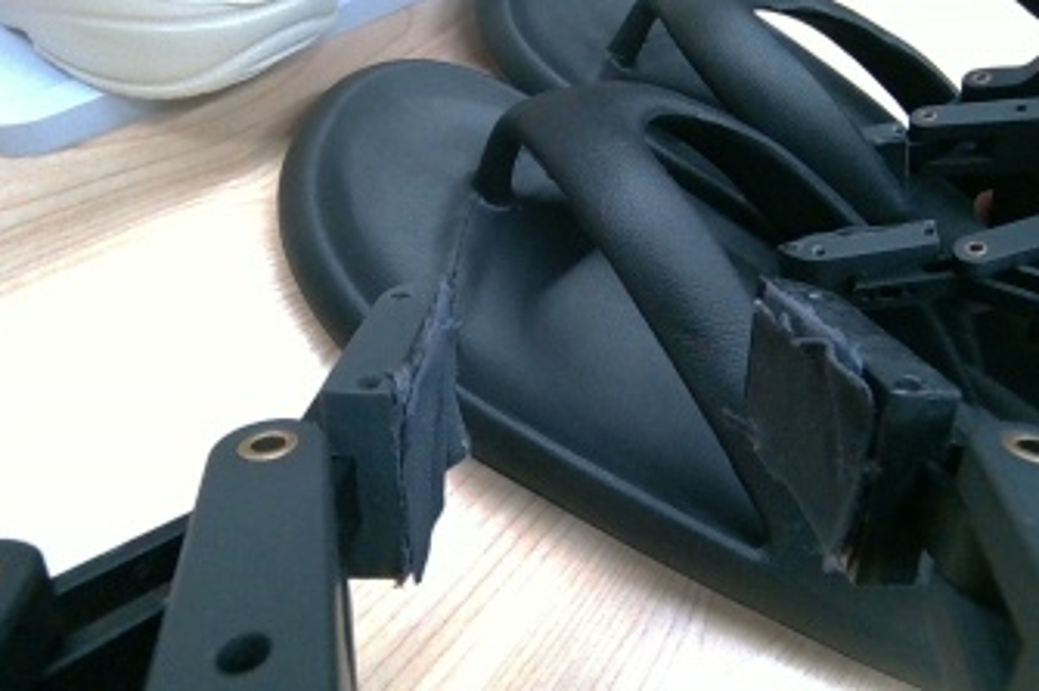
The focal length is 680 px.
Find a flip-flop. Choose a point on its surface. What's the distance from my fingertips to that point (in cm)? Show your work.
Where the fingertips would meet: pixel (596, 331), depth ≈ 11.2 cm
Flip-flop: pixel (479, 193), depth ≈ 19.7 cm
Forward = object depth − fingertip depth = 19.7 − 11.2 = 8.5 cm
Right of the fingertips ≈ -2.7 cm
Down from the fingertips ≈ -3.9 cm
Distance = √(forward² + right² + down²) = √(8.5² + (-2.7)² + (-3.9)²) = 9.7 cm
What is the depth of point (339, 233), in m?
0.179
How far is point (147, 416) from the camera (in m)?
0.160
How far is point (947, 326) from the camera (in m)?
0.209
